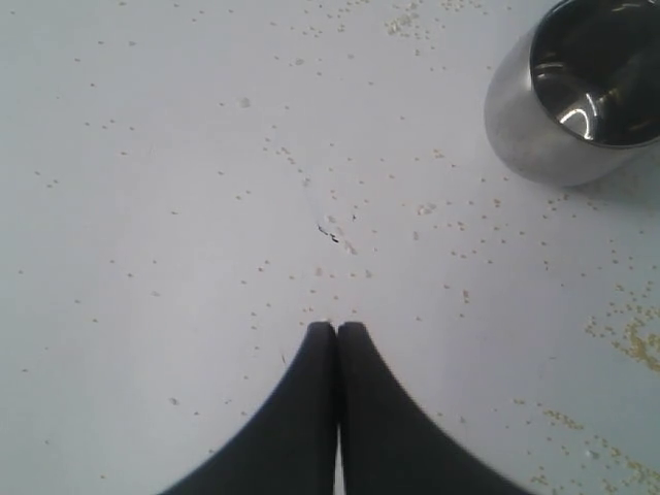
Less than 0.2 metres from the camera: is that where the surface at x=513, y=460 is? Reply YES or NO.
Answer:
NO
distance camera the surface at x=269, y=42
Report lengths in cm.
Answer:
About 29.0 centimetres
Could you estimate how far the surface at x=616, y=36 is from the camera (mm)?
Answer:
About 220 millimetres
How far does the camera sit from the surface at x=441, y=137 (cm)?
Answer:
About 27.8 centimetres
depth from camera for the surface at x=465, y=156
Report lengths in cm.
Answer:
About 27.6 centimetres
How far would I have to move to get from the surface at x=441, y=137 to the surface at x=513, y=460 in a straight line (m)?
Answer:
About 0.169 metres
